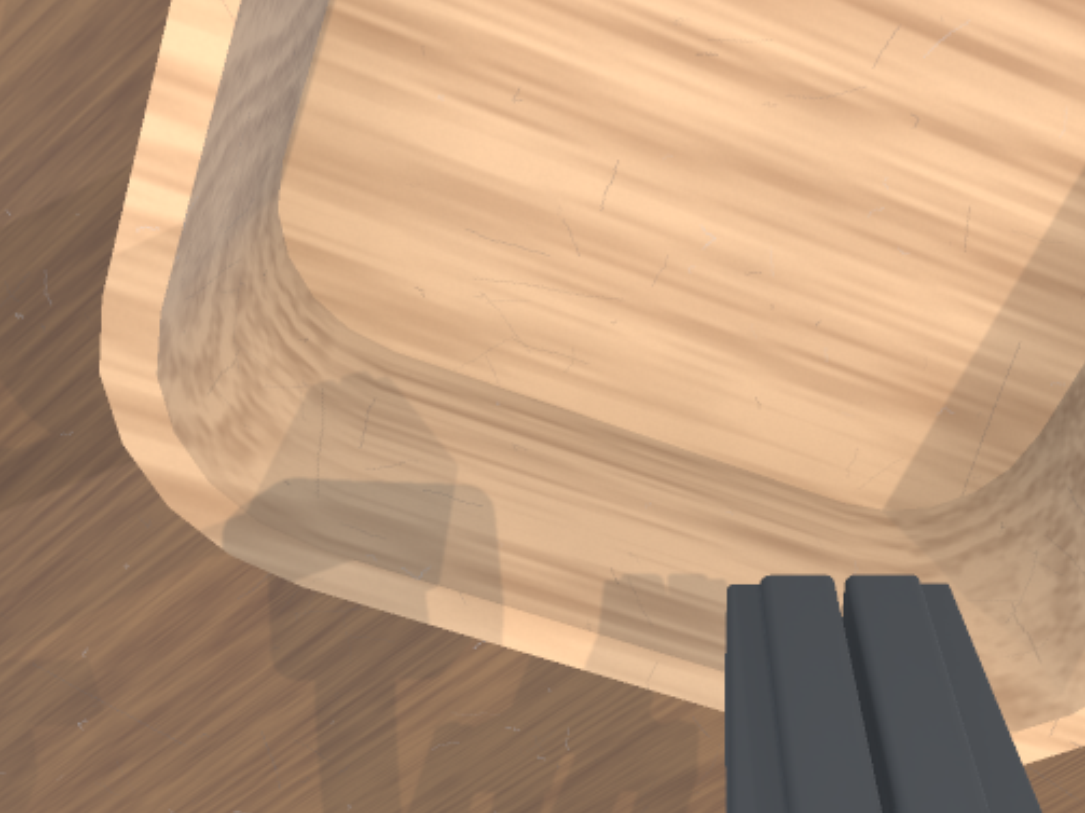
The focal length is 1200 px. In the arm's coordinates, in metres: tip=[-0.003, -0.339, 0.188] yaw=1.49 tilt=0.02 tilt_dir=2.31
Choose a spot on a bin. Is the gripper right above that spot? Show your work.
Bin: at (829, 195)
Going straight down, the gripper lands at: (739, 206)
Gap right in the picture: about 0.017 m
Gap up in the picture: about 0.002 m
Picture right, in the arm's axes = (cos(yaw), sin(yaw)) = (cos(1.49), sin(1.49)) = (0.081, 0.997)
Picture up, in the arm's axes = (-sin(yaw), cos(yaw)) = (-0.997, 0.081)
Move = gap right * picture right + gap up * picture up = 0.017 * (0.081, 0.997) + 0.002 * (-0.997, 0.081) = (-0.001, 0.017) m
Target = tip + move = (-0.003, -0.339) + (-0.001, 0.017) = (-0.004, -0.322) m
Length of the move = sqrt((-0.001)^2 + 0.017^2) = 0.017 m
Lined up (within 0.02 m)? 0.017 < 0.02, so yes
